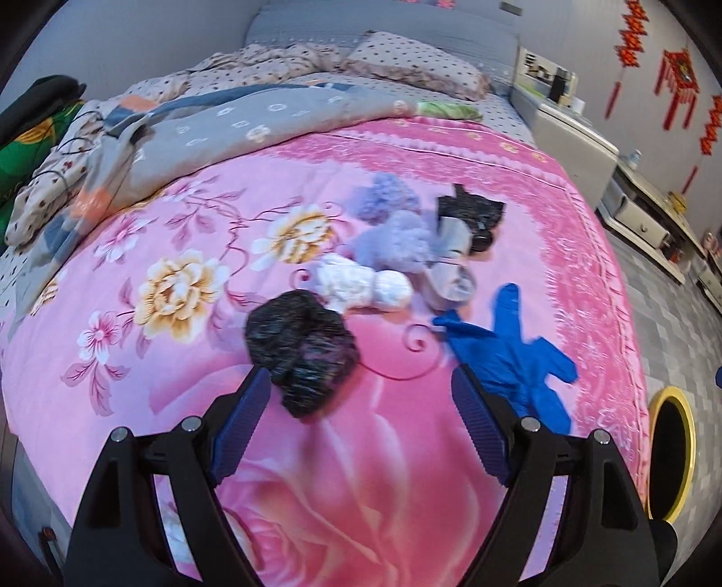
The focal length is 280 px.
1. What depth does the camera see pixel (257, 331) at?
about 16.7cm
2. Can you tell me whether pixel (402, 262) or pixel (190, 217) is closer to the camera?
pixel (402, 262)
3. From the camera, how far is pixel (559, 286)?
about 26.8cm
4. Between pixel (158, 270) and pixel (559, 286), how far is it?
about 45.9cm
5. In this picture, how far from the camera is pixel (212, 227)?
about 29.6cm
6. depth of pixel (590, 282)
about 27.4cm
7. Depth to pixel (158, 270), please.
about 24.5cm
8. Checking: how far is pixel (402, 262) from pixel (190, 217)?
about 27.7cm
